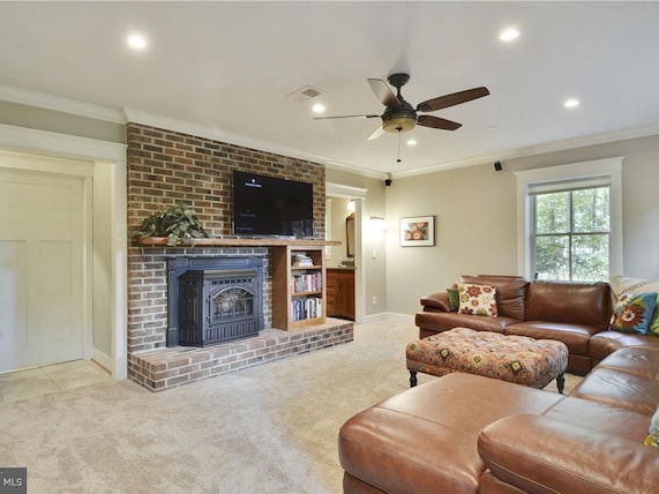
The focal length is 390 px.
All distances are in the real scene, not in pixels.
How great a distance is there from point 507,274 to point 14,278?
576cm

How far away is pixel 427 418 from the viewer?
5.10 ft

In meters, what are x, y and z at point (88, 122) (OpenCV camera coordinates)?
(-2.14, -1.10, 3.34)

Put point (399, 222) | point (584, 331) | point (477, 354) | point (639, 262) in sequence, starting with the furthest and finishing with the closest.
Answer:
point (399, 222) → point (639, 262) → point (584, 331) → point (477, 354)

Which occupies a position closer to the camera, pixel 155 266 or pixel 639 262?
pixel 155 266

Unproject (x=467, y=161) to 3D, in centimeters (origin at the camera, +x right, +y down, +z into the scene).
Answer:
(198, -123, 561)

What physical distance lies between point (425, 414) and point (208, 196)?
3266 millimetres

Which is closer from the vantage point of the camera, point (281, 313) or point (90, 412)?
point (90, 412)

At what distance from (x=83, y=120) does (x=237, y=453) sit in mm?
3032

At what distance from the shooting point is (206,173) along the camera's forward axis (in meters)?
4.08

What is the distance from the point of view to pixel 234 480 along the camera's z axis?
1.93m

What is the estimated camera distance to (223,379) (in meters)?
3.50

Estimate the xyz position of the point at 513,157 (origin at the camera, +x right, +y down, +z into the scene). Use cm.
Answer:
(244, -119, 522)

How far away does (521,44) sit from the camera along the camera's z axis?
248 cm

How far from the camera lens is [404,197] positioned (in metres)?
6.39

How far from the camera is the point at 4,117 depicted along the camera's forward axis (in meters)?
2.93

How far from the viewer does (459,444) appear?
137cm

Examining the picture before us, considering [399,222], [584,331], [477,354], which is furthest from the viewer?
[399,222]

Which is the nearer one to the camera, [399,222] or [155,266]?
[155,266]

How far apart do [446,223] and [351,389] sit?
3.46 metres

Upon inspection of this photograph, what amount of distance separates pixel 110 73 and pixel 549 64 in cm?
312

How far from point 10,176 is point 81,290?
4.38 ft

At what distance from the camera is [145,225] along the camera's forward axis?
3470 millimetres
